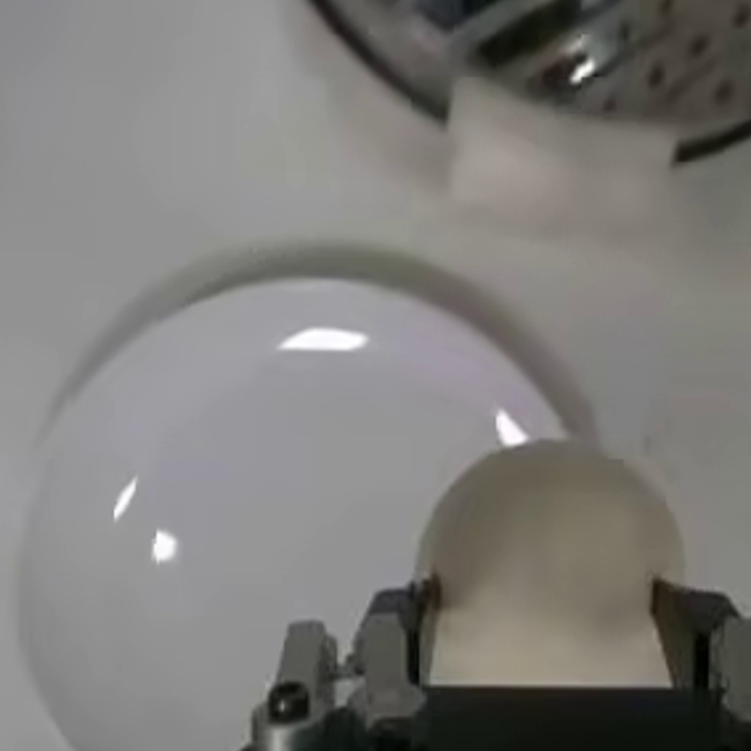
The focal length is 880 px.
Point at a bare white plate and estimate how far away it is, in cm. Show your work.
Pixel: (258, 452)
Opposite edges: (53, 715), (418, 301)
Span in the image = sqrt((418 - 53)^2 + (715 - 301)^2) = 552 px
Physical span ≈ 29.5 cm
Depth = focal length * physical span / span in the image = 880 * 29.5 / 552 = 47.0 cm
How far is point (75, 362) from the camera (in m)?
0.478
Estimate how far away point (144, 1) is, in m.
0.481
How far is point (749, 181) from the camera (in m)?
0.543
